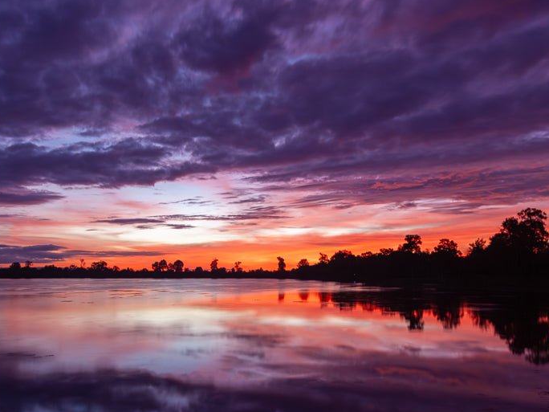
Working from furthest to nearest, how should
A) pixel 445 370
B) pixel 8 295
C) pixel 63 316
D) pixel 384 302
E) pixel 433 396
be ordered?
1. pixel 8 295
2. pixel 384 302
3. pixel 63 316
4. pixel 445 370
5. pixel 433 396

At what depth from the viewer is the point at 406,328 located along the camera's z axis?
968 inches

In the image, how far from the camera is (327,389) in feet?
38.6

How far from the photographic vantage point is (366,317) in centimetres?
3059

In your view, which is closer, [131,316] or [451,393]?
[451,393]

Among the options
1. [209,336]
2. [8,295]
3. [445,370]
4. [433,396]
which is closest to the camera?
[433,396]

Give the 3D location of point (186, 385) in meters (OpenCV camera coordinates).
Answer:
(-2.40, 4.91, 11.90)

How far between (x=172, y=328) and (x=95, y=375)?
34.4ft

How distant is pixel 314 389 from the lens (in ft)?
38.8

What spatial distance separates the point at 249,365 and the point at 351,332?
9835 millimetres

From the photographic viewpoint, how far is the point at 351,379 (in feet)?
42.4

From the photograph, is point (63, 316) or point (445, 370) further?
point (63, 316)

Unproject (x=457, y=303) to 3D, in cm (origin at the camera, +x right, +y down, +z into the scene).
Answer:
(1808, 974, 4537)

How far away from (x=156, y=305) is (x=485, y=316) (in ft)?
86.8

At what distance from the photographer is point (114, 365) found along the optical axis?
46.9 ft

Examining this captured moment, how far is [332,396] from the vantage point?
36.7 feet

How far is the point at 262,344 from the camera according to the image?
18639 millimetres

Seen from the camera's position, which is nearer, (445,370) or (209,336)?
(445,370)

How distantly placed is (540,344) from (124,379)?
17247 mm

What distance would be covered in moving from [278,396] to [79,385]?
548 cm

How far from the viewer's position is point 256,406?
1020 cm

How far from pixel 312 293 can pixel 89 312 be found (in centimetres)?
4181

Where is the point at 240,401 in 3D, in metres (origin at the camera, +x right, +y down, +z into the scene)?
(-0.83, 4.70, 10.56)
